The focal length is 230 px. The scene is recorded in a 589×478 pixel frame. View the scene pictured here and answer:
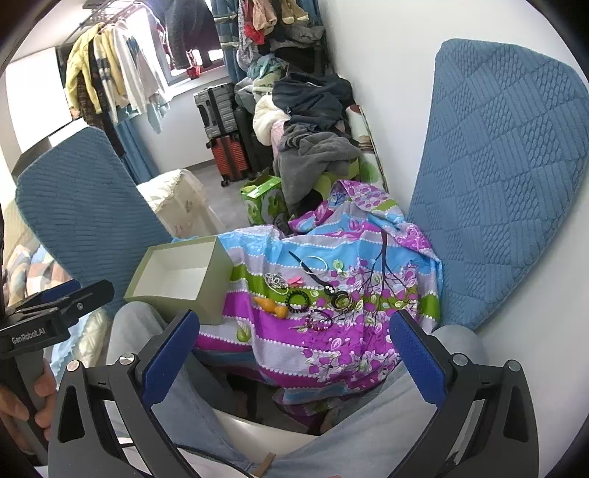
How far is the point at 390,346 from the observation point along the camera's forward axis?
367 millimetres

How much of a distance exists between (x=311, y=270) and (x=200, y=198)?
702 millimetres

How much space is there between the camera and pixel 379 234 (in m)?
0.56

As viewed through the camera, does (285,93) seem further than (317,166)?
Yes

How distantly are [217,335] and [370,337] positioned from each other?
31.9cm

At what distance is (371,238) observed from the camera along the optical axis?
1.803 ft

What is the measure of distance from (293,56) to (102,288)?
1611 mm

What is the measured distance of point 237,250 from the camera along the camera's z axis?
60.3 cm

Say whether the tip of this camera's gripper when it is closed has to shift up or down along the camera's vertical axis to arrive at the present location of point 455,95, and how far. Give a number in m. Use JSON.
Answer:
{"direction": "up", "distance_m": 0.301}

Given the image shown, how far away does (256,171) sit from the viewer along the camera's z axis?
5.567 ft

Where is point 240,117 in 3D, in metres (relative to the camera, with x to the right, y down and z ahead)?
(-0.369, -0.916, 1.396)

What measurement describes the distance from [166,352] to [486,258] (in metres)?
0.40

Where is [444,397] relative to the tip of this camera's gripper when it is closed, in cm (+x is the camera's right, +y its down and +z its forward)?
(5.1, 1.6, -7.8)

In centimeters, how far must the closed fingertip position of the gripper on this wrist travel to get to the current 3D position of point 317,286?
37.7

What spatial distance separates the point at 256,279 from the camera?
527 millimetres

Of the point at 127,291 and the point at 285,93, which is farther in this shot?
the point at 285,93

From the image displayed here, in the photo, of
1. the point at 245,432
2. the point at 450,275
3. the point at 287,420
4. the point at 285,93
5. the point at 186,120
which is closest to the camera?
the point at 245,432

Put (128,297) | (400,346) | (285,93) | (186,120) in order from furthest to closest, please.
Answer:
(186,120), (285,93), (128,297), (400,346)

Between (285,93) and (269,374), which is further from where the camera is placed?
(285,93)

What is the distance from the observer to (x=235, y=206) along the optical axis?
1.60m

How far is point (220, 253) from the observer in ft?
1.69

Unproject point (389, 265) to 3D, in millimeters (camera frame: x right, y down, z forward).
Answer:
(228, 47, 496)

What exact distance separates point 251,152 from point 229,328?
143.0cm

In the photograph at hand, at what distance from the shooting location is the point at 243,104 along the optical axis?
1351 mm

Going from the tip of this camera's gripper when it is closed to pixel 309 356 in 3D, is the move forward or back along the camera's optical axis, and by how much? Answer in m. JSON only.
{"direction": "forward", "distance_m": 0.257}

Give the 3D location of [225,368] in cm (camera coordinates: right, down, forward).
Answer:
(-18.0, 33.1, 52.3)

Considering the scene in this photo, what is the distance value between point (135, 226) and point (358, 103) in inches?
44.34
